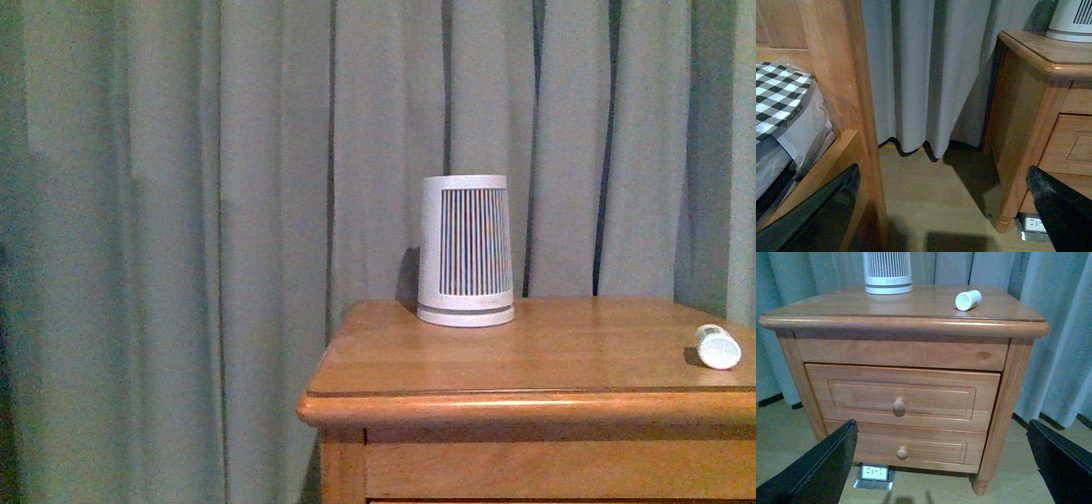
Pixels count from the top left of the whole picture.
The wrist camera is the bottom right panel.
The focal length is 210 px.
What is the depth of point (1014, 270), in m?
0.63
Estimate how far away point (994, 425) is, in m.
0.44
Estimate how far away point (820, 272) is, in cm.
69.4
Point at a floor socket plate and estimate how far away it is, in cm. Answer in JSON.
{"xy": [874, 473], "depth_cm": 61.5}
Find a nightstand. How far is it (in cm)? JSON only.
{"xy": [914, 352], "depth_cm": 36.4}
